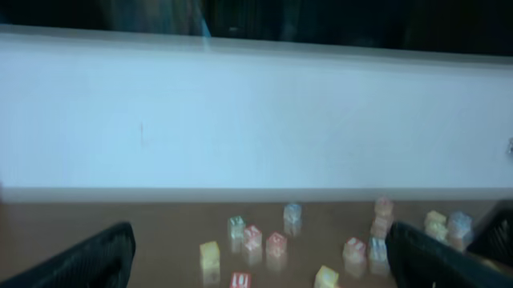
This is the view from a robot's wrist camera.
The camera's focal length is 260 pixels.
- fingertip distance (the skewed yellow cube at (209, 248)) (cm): 41.0
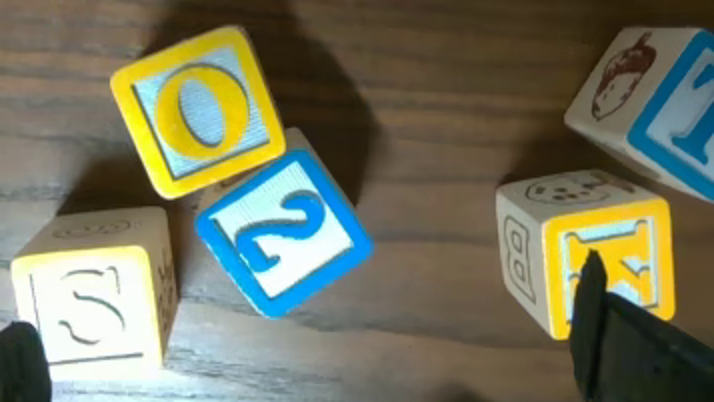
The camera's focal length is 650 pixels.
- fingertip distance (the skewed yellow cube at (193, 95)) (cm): 6.2
